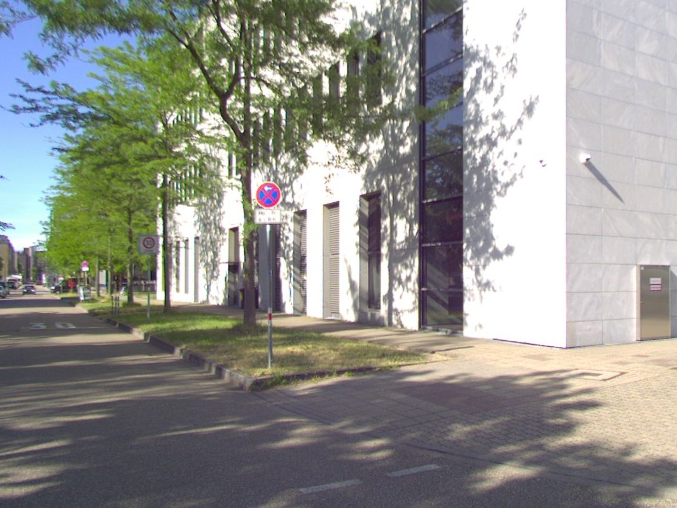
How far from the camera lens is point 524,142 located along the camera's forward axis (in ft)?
42.4

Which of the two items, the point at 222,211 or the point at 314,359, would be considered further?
the point at 222,211

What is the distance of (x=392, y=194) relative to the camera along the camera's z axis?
59.5 ft

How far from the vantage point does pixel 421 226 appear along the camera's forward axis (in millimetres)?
16831

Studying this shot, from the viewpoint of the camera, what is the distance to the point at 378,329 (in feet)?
59.5

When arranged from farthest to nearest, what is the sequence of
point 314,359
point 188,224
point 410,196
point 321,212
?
point 188,224 → point 321,212 → point 410,196 → point 314,359

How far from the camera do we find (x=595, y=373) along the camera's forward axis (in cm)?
872

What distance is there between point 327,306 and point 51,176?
128 ft

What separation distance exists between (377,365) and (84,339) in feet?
38.6

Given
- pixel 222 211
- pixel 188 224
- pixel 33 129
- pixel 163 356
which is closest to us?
pixel 163 356

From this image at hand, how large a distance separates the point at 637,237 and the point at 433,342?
518cm

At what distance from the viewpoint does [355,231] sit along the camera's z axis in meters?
20.2

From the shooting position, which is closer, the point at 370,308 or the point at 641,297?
the point at 641,297

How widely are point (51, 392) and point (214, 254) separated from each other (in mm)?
28057

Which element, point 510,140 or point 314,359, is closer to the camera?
point 314,359

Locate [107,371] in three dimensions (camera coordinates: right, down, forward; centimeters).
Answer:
(-413, 207, 1136)

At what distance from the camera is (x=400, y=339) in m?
14.8

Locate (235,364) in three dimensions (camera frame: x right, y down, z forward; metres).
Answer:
(-1.81, 1.91, 10.88)

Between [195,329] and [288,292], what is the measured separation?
720 cm

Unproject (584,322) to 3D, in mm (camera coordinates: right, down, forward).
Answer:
(5118, 1372, 11836)

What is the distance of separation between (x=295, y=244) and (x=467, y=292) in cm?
1200

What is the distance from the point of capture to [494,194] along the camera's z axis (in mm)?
13827

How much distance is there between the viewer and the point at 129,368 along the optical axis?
38.6 ft
